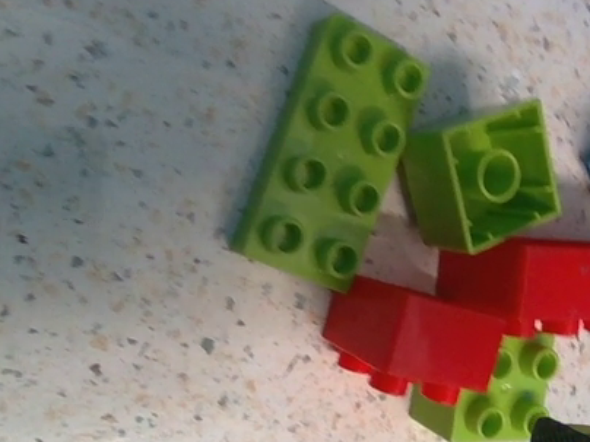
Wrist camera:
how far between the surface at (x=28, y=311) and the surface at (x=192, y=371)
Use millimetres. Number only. 42
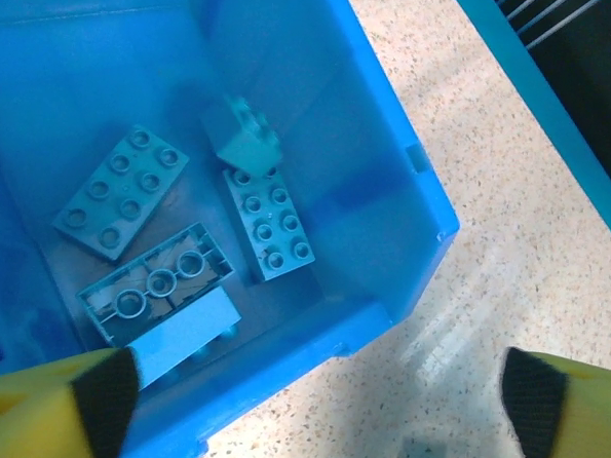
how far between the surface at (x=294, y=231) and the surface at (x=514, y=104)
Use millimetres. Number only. 275
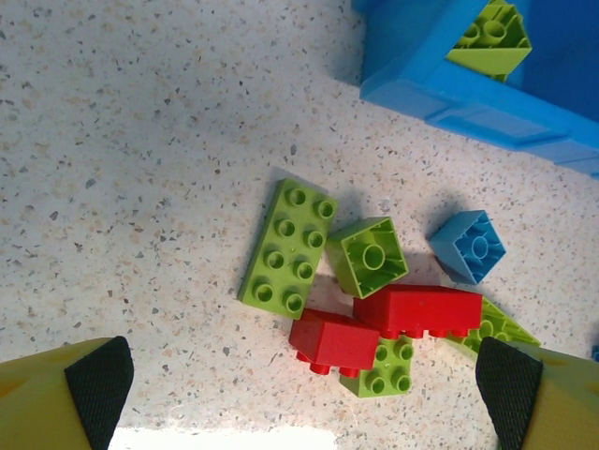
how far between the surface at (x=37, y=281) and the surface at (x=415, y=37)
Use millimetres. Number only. 183
